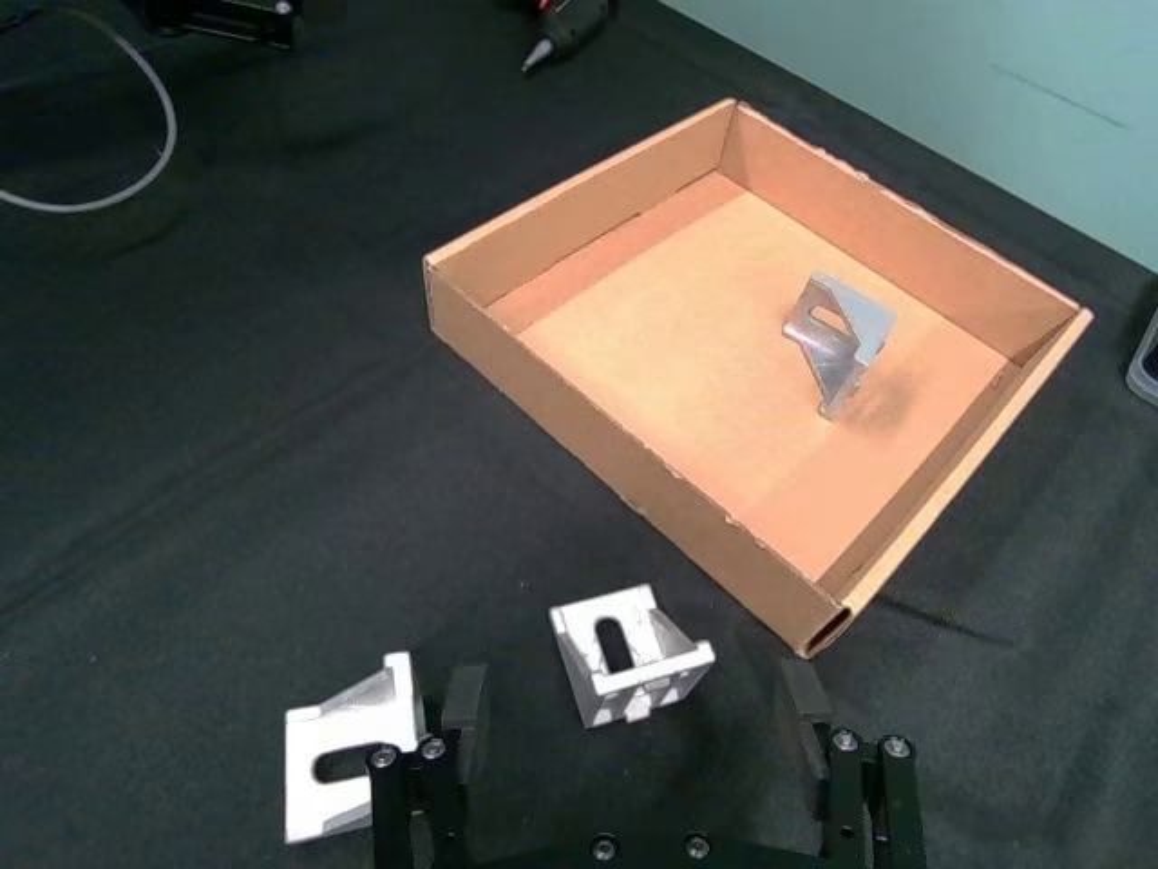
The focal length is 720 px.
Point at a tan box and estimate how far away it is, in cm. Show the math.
Location: (621, 303)
Opposite edges: (588, 170), (954, 492)
Apparent span = √((954 − 588)² + (492 − 170)²) = 487 px
Physical span ≈ 20.0 cm
Distance = focal length × physical span ÷ apparent span = 720 × 20.0 ÷ 487 = 29.6 cm
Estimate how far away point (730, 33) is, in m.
0.78
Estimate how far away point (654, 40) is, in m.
0.47
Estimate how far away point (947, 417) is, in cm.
31.0
